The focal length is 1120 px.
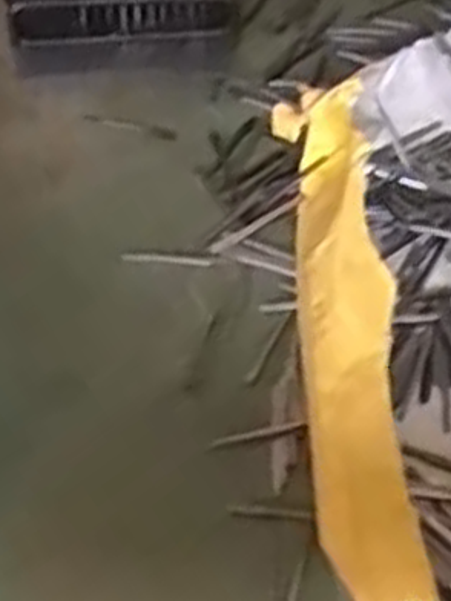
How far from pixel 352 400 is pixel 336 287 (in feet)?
0.227

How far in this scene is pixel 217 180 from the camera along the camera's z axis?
72.0 centimetres

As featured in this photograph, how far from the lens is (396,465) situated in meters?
0.525

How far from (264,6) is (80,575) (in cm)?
48.7

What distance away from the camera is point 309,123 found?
0.686 metres

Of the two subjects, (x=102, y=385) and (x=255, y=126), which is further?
(x=255, y=126)

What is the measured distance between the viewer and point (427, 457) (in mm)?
564

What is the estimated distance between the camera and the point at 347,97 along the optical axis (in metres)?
0.656

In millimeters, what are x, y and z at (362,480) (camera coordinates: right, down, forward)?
(65, 85, 525)

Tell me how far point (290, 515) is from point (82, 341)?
0.518 feet

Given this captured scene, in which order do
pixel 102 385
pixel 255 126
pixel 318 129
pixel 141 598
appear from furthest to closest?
1. pixel 255 126
2. pixel 318 129
3. pixel 102 385
4. pixel 141 598

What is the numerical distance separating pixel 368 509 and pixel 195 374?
0.141m

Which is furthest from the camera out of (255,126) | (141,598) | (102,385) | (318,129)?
(255,126)

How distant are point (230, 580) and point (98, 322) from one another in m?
0.171

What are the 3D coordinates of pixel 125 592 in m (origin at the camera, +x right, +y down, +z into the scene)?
(-0.047, 0.139, 0.544)

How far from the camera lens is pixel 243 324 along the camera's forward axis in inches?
25.13

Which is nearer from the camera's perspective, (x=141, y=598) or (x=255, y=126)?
(x=141, y=598)

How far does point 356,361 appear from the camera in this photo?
56.2 cm

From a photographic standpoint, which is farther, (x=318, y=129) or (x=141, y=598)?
(x=318, y=129)

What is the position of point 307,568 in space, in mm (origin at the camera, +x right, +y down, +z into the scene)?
(40, 129, 543)

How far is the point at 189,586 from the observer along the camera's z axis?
54.4cm

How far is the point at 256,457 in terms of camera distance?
1.891 feet
